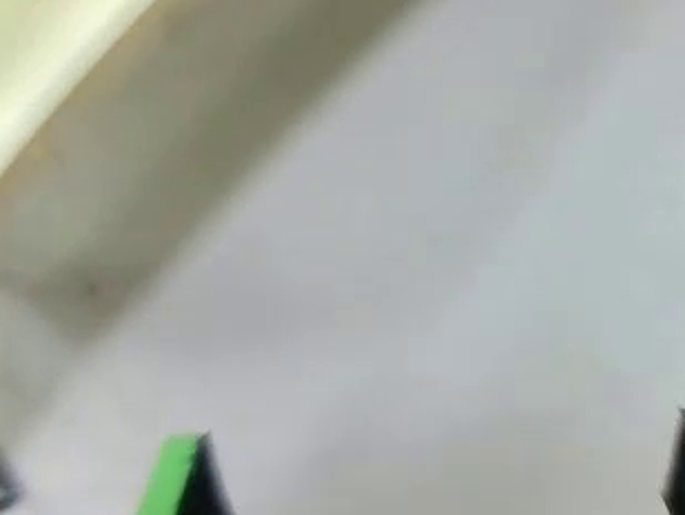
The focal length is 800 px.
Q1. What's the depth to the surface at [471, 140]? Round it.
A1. approx. 33 cm

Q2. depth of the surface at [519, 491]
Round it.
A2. approx. 31 cm

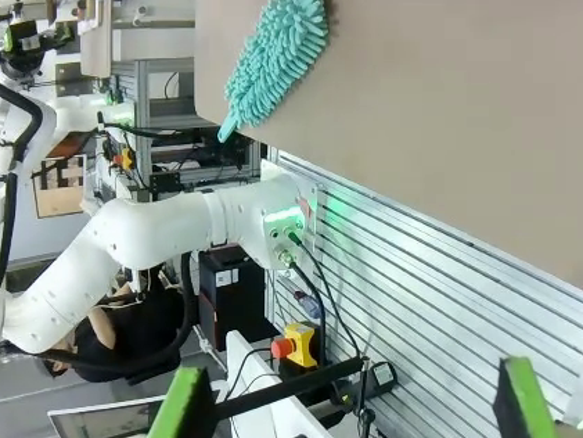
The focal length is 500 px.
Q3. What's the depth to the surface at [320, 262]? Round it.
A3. approx. 97 cm

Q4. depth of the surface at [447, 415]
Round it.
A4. approx. 71 cm

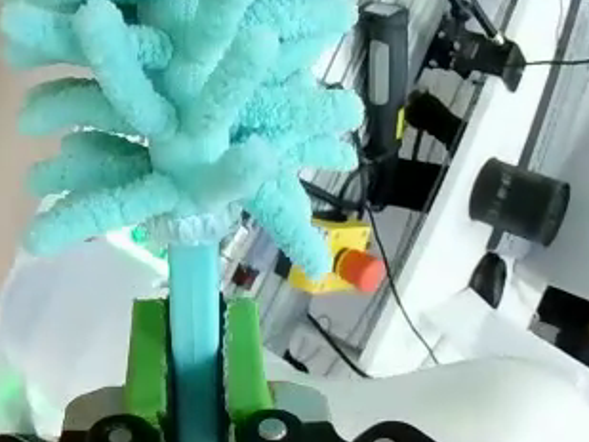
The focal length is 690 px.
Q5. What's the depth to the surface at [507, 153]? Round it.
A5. approx. 85 cm

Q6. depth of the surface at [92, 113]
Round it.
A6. approx. 10 cm

